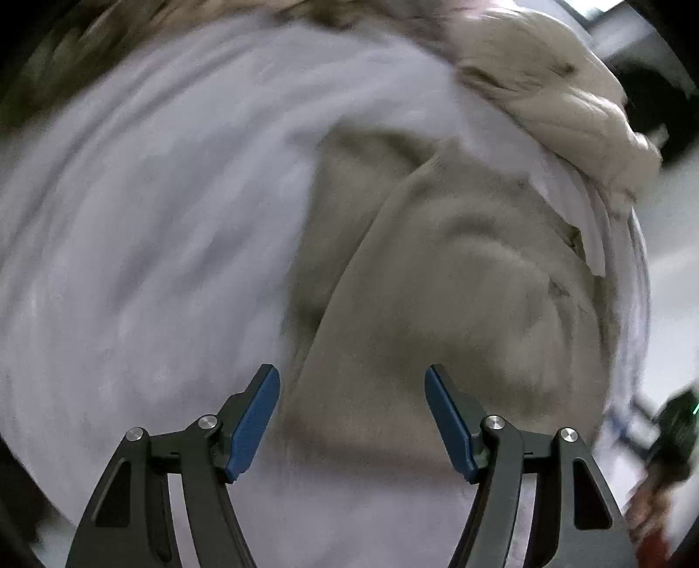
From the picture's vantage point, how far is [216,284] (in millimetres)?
159

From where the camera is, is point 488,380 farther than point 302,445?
Yes

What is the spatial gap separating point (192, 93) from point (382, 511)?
1.323 feet

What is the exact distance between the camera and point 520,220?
0.23 meters

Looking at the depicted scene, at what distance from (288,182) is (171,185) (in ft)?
0.31

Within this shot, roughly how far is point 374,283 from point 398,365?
0.06 metres

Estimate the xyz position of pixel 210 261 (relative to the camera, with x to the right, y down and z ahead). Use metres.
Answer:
(-0.093, -0.022, 0.160)

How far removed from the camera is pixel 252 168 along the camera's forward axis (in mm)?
177

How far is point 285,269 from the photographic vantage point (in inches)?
6.58

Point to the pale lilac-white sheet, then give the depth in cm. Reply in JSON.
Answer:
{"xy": [131, 219], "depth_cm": 14.7}

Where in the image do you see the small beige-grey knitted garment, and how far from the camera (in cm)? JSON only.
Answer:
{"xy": [437, 284], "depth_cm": 18.8}

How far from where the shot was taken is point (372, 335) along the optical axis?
17.1 centimetres

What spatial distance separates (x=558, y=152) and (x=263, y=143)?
1.317 feet

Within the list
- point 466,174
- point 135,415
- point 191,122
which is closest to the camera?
point 135,415

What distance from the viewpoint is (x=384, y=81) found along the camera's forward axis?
8.55 inches

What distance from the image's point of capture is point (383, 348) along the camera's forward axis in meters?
0.17

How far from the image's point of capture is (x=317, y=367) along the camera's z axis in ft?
0.53

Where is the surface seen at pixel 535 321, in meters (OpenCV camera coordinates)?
(0.182, 0.026, 0.217)
